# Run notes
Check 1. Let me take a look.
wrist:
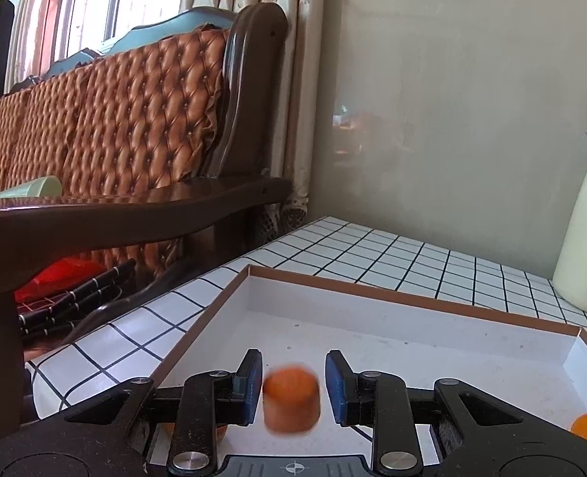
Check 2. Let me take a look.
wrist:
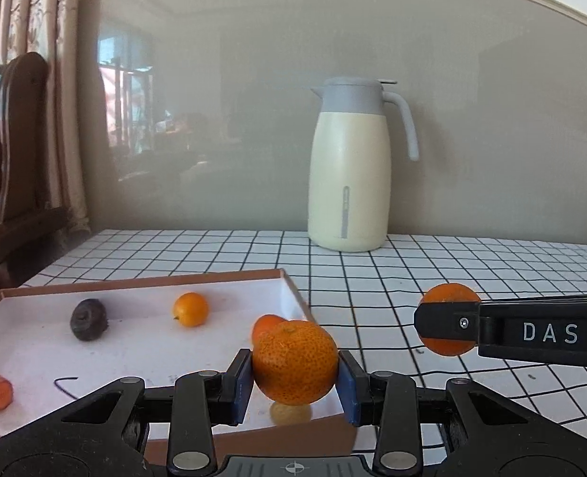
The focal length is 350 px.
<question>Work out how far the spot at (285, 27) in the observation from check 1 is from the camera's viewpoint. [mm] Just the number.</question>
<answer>586</answer>
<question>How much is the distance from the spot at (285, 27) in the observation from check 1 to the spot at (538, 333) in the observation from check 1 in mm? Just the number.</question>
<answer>631</answer>
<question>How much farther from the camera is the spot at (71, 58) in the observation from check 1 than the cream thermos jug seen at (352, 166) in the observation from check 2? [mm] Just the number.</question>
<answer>353</answer>
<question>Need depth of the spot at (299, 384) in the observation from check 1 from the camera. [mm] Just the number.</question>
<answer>124</answer>
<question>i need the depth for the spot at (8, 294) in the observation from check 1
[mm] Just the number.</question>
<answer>245</answer>
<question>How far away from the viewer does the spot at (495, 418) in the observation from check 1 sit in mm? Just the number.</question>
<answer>70</answer>
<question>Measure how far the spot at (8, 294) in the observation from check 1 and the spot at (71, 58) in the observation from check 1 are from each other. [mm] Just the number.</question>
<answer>992</answer>
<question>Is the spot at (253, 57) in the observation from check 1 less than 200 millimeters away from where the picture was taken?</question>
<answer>No</answer>
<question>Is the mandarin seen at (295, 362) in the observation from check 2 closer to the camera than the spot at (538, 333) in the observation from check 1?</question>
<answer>Yes</answer>
